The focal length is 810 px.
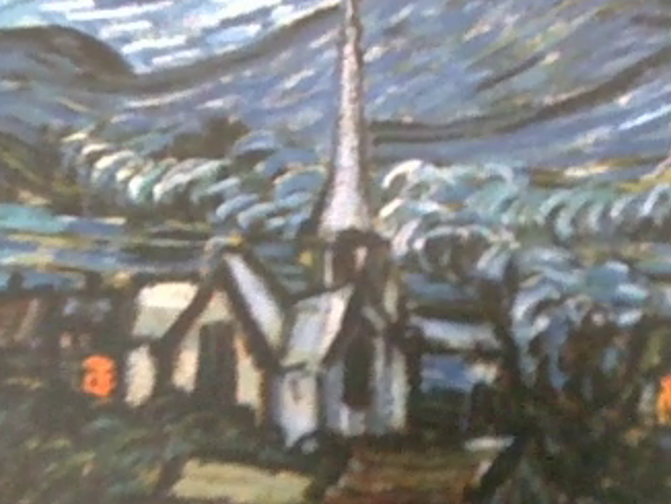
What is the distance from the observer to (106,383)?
0.163 ft

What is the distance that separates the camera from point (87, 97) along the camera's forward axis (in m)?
0.055

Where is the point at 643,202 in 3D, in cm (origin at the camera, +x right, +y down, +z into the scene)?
(1.9, -0.3, 4.9)

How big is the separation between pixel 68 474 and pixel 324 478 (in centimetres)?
1.6

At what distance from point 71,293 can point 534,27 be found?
1.34 inches

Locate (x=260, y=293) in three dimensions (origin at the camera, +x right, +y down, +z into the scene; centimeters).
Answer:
(-0.5, 0.3, 5.0)

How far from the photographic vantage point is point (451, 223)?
0.050 metres

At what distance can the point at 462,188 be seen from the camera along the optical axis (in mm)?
50

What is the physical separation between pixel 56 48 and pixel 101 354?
21mm

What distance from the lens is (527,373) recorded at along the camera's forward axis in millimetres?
47

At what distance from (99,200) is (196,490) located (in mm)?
19

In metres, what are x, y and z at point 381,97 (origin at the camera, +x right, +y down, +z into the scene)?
(0.003, -0.010, 0.052)

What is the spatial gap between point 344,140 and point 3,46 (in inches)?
0.95

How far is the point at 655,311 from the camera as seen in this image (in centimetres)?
4.7

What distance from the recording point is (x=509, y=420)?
0.047 metres

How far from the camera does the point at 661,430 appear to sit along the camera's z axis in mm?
45

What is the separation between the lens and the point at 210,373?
4.9 centimetres
